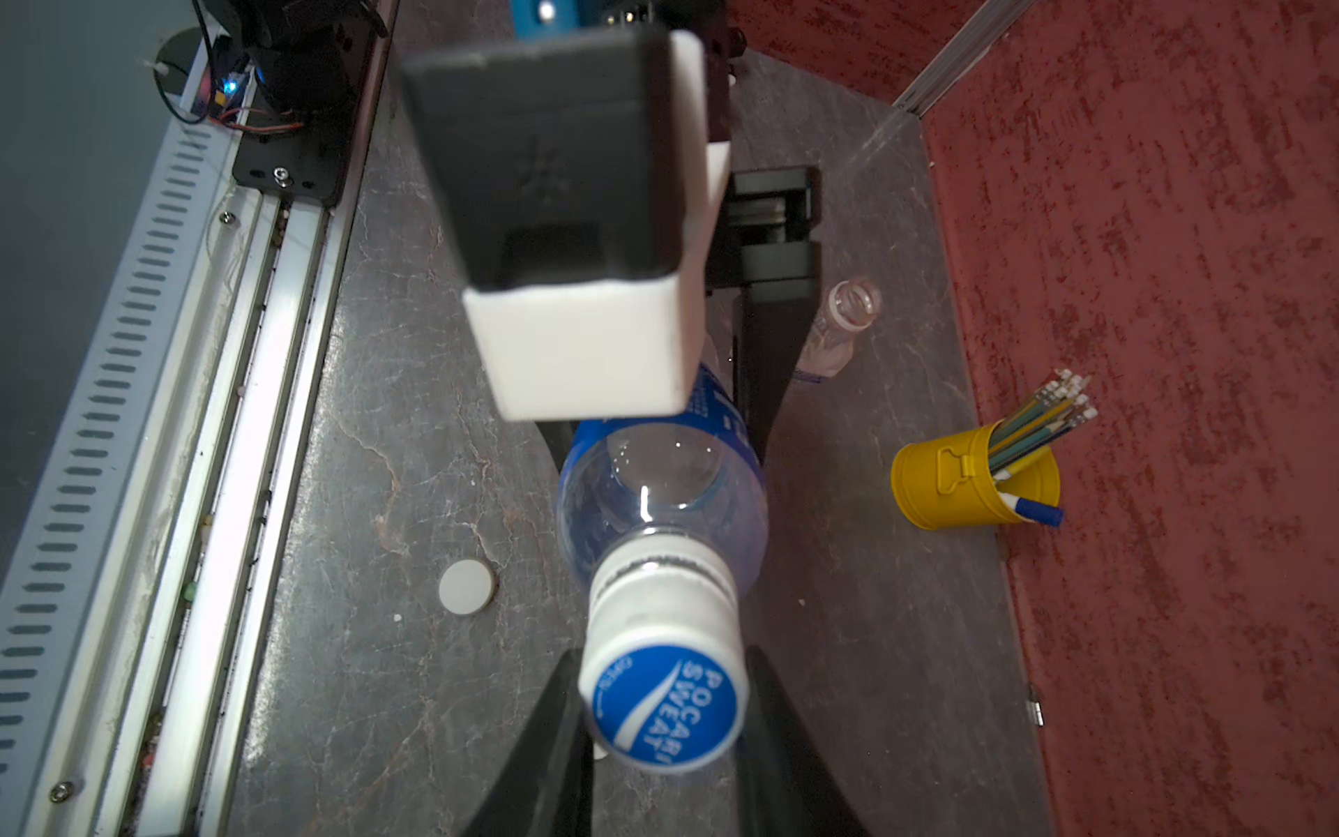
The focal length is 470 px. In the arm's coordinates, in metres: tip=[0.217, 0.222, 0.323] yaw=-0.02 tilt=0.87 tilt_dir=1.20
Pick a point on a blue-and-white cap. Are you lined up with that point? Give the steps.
Blue-and-white cap: pixel (662, 681)
Where the gripper would land if it went straight down: (664, 677)
Offset right in the picture ≈ -0.009 m
Offset up in the picture ≈ 0.003 m
Picture right, in the arm's axes = (cos(yaw), sin(yaw)) = (cos(-0.02), sin(-0.02)) = (1.000, -0.020)
Picture up, in the arm's axes = (-sin(yaw), cos(yaw)) = (0.020, 1.000)
Move = offset right * picture right + offset up * picture up = -0.009 * (1.000, -0.020) + 0.003 * (0.020, 1.000) = (-0.009, 0.003) m
New position = tip + move = (0.217, 0.222) + (-0.009, 0.003) = (0.208, 0.225) m
Distance to move = sqrt((-0.009)^2 + 0.003^2) = 0.009 m
Lined up (within 0.02 m)? 0.009 < 0.02, so yes
